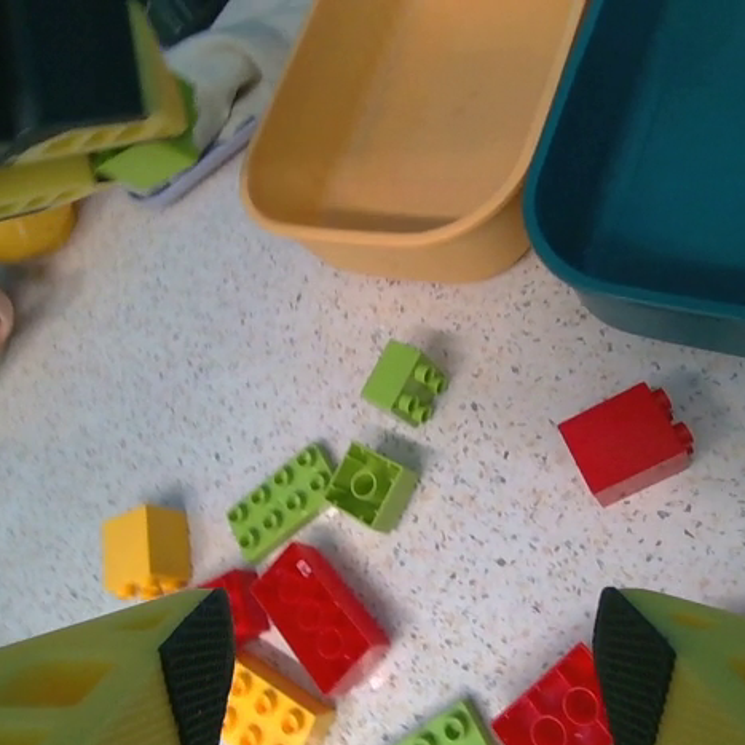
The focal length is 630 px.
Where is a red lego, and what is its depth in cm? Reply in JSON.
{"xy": [627, 445], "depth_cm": 23.9}
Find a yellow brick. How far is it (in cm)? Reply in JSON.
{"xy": [149, 565], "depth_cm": 31.5}
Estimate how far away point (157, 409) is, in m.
0.394
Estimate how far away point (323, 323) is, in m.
0.361
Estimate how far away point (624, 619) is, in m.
0.082
